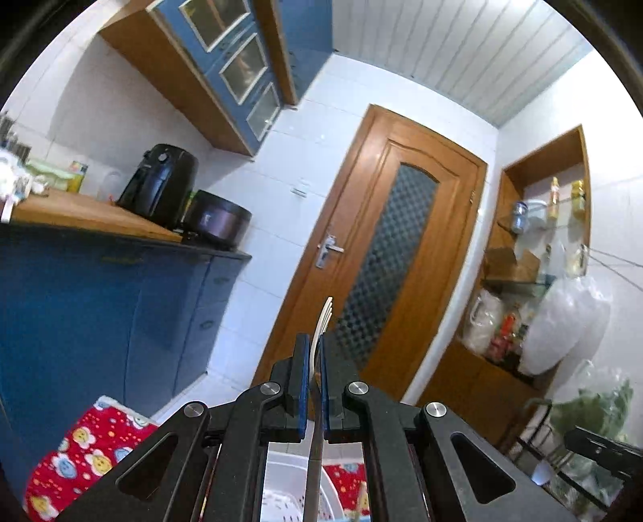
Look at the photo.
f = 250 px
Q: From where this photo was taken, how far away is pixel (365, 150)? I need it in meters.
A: 1.277 meters from the camera.
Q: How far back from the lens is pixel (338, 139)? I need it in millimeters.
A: The depth is 1302 millimeters.
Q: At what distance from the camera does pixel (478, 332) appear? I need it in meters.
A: 1.002 meters from the camera.
